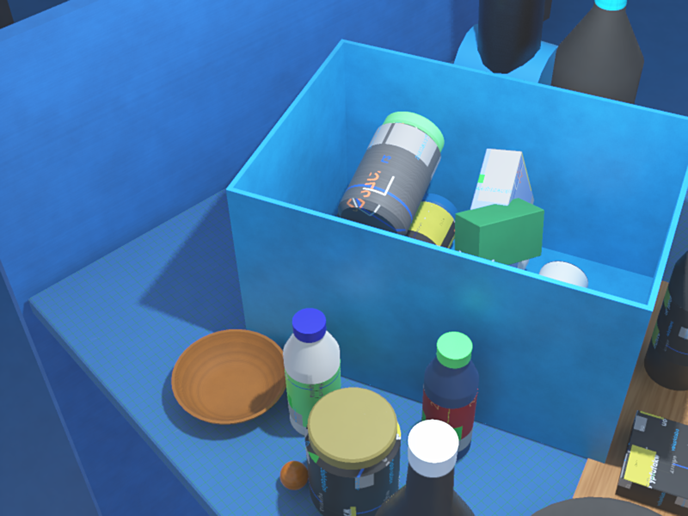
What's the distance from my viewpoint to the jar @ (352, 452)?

The camera sees the jar @ (352, 452) at a depth of 80.8 cm.

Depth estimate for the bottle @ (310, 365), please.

From the viewpoint of this photo, the bottle @ (310, 365) is 87.2 cm away.

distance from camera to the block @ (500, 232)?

The depth of the block @ (500, 232) is 88.9 cm.

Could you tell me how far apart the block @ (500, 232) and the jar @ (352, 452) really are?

The Euclidean distance from the block @ (500, 232) to the jar @ (352, 452) measures 24.5 cm.

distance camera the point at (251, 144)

The camera is separated from the point at (251, 144) by 120.8 cm.

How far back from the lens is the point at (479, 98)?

The photo places the point at (479, 98) at a depth of 100.8 cm.

